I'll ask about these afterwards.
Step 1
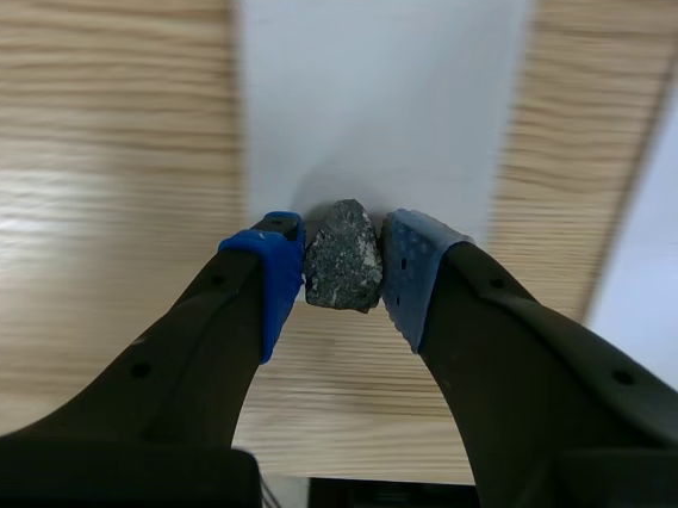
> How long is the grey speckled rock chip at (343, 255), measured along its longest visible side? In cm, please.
~3.2cm.
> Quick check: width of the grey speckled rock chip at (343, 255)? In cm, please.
~2.1cm.
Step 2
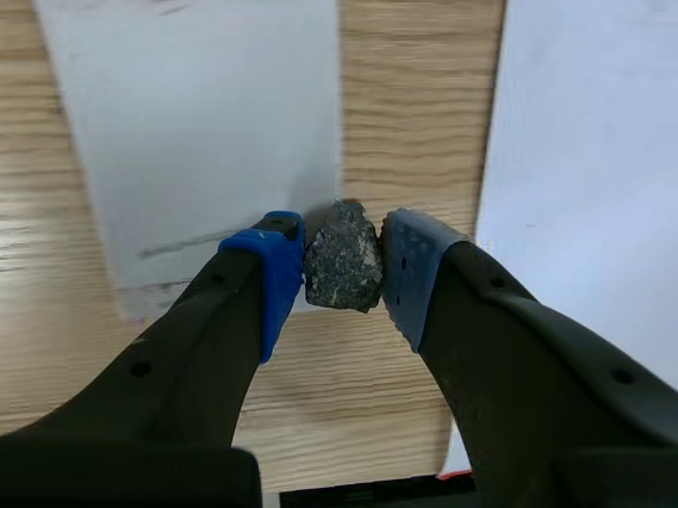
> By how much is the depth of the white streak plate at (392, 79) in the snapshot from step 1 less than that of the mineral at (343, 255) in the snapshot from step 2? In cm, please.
2.5cm.
